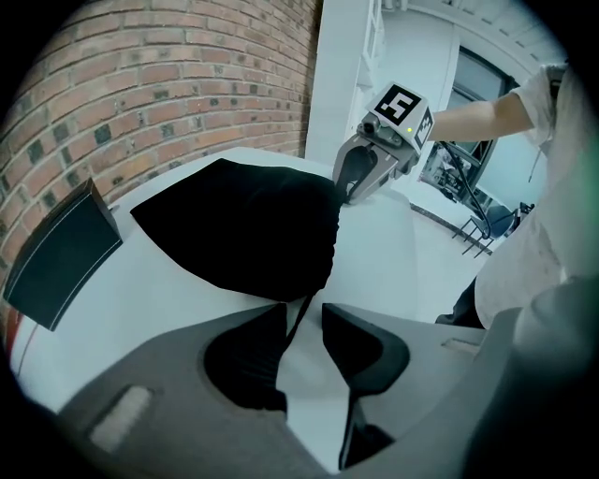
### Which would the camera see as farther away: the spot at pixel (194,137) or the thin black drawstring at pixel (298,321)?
The spot at pixel (194,137) is farther.

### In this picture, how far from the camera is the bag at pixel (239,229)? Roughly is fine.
Somewhere near 162 millimetres.

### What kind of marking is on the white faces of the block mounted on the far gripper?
The white faces carry black, blocky square patterns like printed fiducial markers.

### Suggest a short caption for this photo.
Handheld grippers at a black drawstring bag

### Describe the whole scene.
A fisheye view shows a black cloth bag with a cord lying on a white table, with the jaws of the camera's own gripper in the foreground. A person in a light top reaches in from the right with another gripper at the bag's edge. A dark box sits on the left in front of a brick wall, and a bright room with a window is behind the person.

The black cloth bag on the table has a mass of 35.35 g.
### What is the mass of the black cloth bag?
35.35 g

